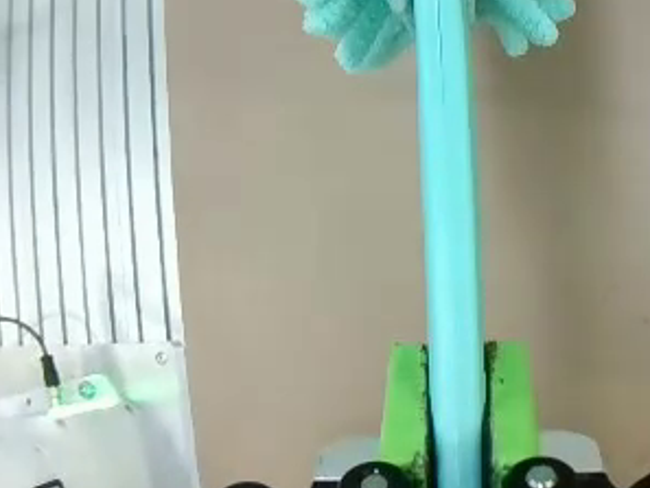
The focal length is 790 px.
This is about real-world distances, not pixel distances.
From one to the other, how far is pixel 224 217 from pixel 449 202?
0.393m

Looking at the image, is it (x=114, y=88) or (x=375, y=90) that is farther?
(x=114, y=88)

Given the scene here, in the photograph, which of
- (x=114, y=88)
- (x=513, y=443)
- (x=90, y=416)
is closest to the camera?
(x=513, y=443)

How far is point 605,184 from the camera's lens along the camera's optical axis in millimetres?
425

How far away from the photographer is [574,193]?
0.432m

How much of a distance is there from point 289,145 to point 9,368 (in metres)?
0.427

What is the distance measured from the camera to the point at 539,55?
0.438m

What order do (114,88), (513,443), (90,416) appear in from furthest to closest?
(114,88)
(90,416)
(513,443)

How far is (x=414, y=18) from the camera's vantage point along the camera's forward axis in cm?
14.5

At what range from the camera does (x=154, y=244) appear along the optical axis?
0.697m

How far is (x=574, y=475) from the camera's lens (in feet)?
0.352

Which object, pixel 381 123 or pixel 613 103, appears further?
pixel 381 123

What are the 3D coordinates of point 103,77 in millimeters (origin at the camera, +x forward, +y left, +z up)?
(721, 213, 153)

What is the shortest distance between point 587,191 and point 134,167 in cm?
42.7

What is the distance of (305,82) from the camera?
1.614ft

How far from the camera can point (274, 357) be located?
500 millimetres

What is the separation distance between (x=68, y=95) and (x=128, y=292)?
7.91 inches

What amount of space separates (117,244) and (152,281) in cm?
5.1

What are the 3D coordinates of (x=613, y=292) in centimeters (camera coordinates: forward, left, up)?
(42.4, -16.1, -2.9)

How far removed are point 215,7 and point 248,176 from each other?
11.9 centimetres

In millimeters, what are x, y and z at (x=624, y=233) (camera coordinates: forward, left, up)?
(421, -167, 4)

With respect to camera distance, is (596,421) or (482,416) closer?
(482,416)

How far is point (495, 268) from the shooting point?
449 mm
